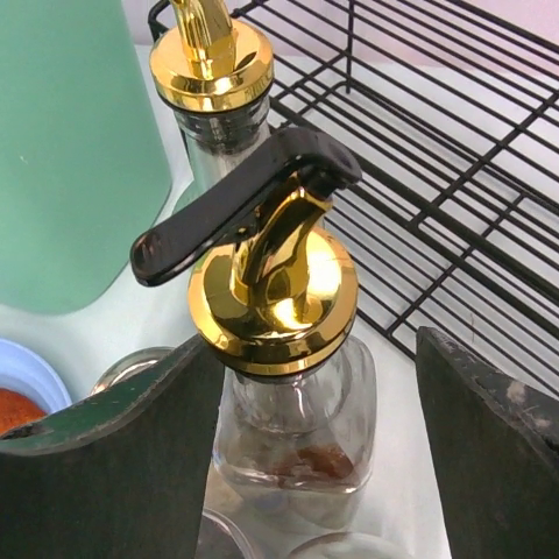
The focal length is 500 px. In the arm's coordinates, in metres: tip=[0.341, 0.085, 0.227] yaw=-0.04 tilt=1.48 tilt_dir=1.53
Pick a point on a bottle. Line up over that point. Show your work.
Bottle: at (274, 278)
Going straight down, the gripper lands at: (331, 489)
Error right in the picture ≈ -0.006 m
Error up in the picture ≈ -0.016 m, ignoring height (the point only appears above the landing spot because of the viewpoint)
Picture right, in the arm's axes = (cos(yaw), sin(yaw)) = (cos(-0.04), sin(-0.04)) = (0.999, -0.040)
Picture up, in the arm's axes = (-sin(yaw), cos(yaw)) = (0.040, 0.999)
Move = error right * picture right + error up * picture up = -0.006 * (0.999, -0.040) + (-0.016) * (0.040, 0.999) = (-0.007, -0.016) m
Target = tip + move = (0.341, 0.085) + (-0.007, -0.016) = (0.334, 0.069) m
Length of the move = sqrt((-0.007)^2 + (-0.016)^2) = 0.017 m
Lined up to begin with (within 0.02 m)? 0.017 < 0.02, so yes
